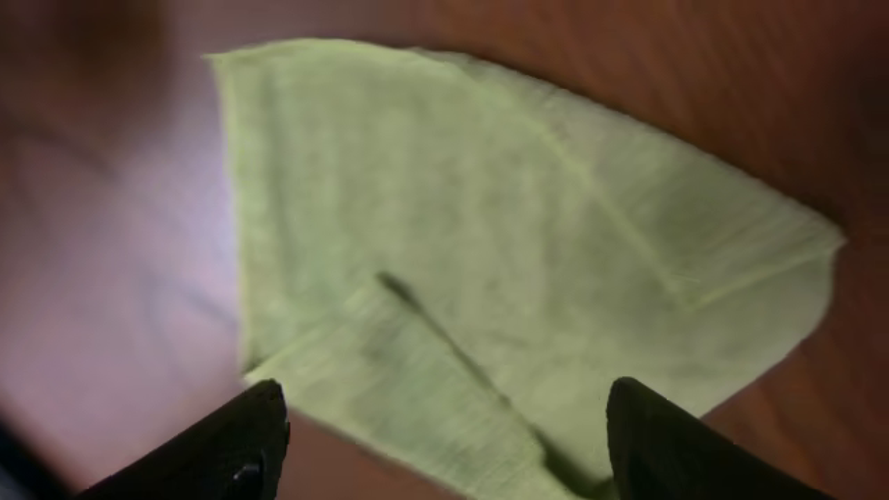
Report fingertip-to-cloth at [516, 238] range. Tell me briefly.
0.148 m in a straight line.
